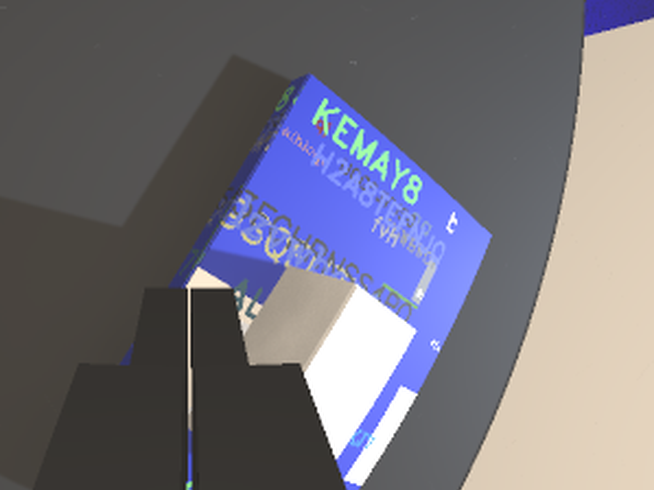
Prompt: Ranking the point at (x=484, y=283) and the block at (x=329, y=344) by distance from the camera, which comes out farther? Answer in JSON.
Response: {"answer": "point at (x=484, y=283)"}

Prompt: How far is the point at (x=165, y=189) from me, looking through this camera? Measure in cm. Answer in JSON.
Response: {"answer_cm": 20.2}

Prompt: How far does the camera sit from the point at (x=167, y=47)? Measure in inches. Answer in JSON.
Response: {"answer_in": 7.7}

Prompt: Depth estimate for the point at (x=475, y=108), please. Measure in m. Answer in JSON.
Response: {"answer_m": 0.298}

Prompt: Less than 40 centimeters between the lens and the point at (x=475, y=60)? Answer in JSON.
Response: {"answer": true}

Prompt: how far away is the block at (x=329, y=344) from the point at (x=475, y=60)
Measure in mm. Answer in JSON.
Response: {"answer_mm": 214}

